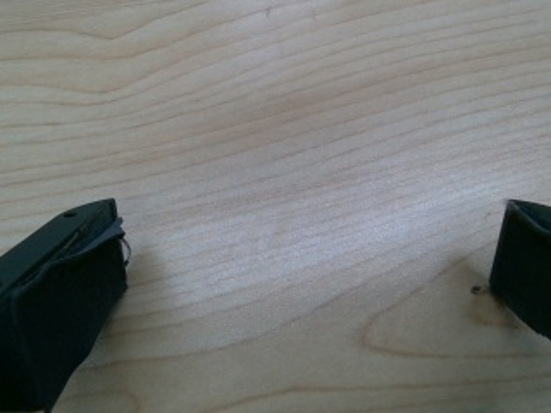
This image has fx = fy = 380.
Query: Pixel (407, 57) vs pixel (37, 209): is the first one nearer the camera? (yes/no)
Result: No
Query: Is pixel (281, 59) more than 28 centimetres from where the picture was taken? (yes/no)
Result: No
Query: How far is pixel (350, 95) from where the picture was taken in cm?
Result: Approx. 14.5 centimetres
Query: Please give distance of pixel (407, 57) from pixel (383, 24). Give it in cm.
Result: Approx. 2.1 centimetres
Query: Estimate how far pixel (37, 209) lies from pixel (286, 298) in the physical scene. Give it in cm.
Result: Approx. 9.0 centimetres
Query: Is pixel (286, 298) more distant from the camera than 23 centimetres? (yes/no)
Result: No
